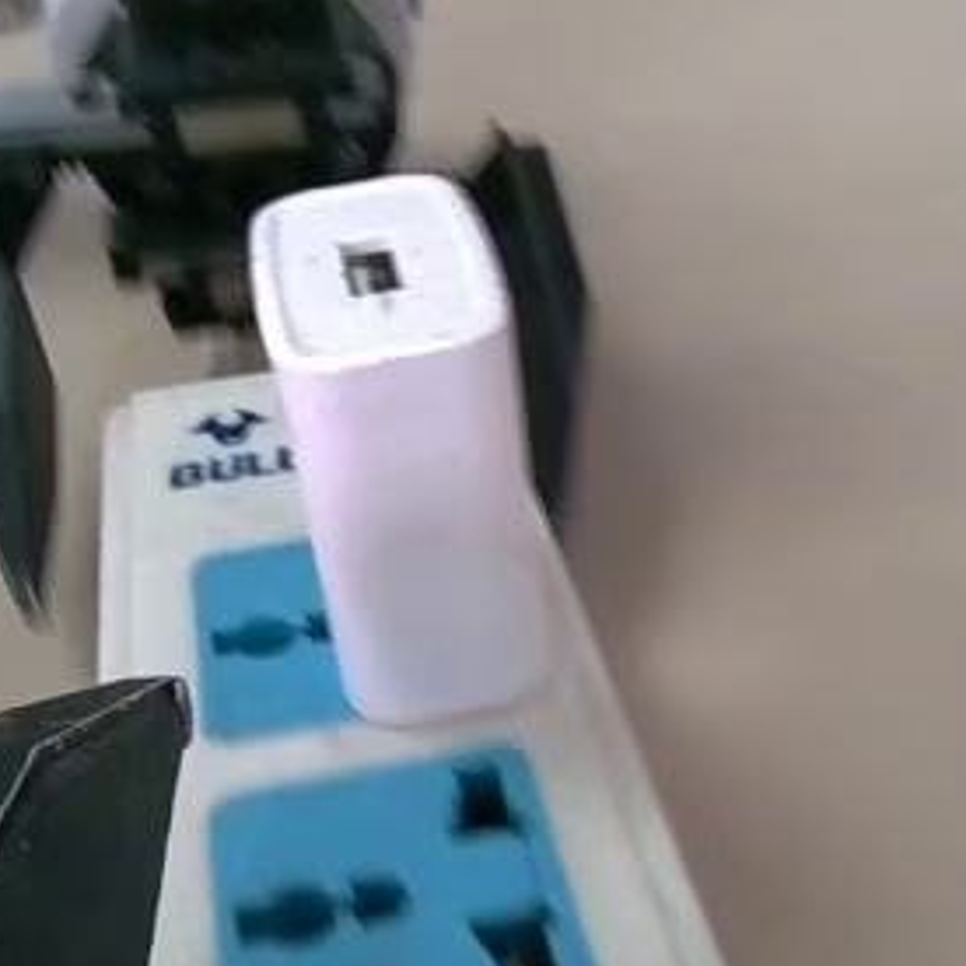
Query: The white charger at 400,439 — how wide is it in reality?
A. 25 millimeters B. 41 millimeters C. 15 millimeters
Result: A
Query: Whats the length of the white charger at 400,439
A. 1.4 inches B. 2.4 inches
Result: B
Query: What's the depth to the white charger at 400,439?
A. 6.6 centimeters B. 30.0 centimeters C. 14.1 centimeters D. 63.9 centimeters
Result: C
